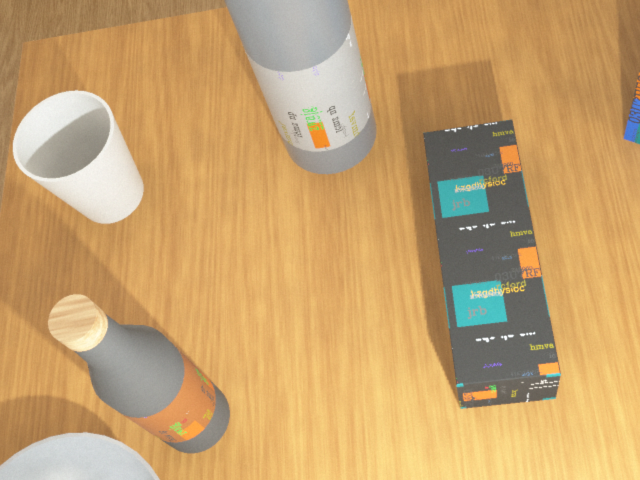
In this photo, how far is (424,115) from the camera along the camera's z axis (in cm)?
79.6

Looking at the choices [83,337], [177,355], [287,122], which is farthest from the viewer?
[287,122]

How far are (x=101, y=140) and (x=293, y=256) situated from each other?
21.5 cm

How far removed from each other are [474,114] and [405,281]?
0.577 ft

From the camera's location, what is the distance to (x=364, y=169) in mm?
783

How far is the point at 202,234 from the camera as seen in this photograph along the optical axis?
0.785 meters

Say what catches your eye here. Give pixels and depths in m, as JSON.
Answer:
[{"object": "box", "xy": [490, 267], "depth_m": 0.647}]

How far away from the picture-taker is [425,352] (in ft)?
2.285

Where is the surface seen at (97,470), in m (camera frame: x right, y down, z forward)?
(-0.177, 0.183, 0.682)

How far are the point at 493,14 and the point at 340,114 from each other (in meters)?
0.224

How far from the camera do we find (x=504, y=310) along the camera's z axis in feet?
2.069

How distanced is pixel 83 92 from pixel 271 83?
0.602 ft

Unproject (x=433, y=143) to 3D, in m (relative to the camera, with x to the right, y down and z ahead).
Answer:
(0.093, -0.079, 0.704)

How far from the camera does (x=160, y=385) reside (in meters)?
0.573

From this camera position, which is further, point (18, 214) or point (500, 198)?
point (18, 214)

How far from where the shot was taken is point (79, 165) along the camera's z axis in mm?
815

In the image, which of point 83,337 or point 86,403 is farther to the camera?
point 86,403

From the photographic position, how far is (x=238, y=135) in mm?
826
